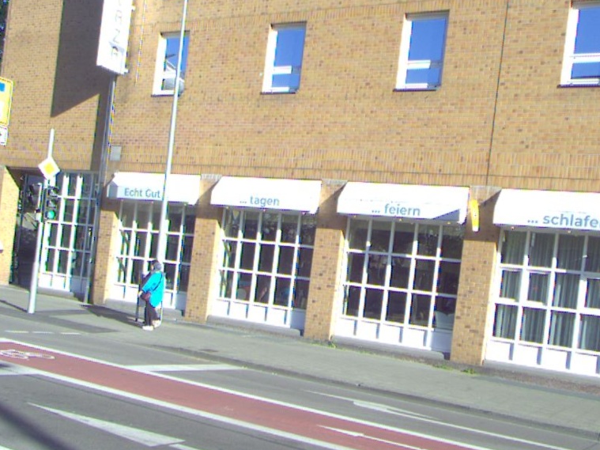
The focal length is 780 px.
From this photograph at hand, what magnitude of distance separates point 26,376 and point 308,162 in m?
11.3

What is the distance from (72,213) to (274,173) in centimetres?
765

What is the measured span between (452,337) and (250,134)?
297 inches

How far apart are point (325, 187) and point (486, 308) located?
5.04 meters

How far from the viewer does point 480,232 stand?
17392mm

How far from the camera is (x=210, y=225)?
2135 centimetres

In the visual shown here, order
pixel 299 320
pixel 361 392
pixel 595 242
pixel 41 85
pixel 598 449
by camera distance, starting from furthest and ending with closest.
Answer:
pixel 41 85 > pixel 299 320 > pixel 595 242 > pixel 361 392 > pixel 598 449

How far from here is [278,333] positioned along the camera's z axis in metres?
19.8

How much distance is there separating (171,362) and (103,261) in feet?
33.8

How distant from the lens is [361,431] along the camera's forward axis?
9187mm

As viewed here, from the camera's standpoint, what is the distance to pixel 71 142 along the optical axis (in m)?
24.7

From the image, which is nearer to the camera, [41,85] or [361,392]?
[361,392]

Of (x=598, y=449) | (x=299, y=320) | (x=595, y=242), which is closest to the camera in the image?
(x=598, y=449)

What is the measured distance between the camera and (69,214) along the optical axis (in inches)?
1119

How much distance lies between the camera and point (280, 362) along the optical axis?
49.3ft

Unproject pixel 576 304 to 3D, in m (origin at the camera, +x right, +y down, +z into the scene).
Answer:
(5.87, 1.62, 16.51)

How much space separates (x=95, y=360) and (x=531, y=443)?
22.5 feet

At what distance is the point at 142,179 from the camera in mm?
22649

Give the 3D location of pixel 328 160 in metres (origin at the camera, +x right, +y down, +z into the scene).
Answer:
(0.71, -1.54, 19.65)

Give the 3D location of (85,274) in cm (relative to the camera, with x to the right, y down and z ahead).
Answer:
(-667, 151, 2426)

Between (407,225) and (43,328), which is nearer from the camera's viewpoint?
(43,328)

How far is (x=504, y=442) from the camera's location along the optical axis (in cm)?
983

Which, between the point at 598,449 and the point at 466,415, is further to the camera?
the point at 466,415
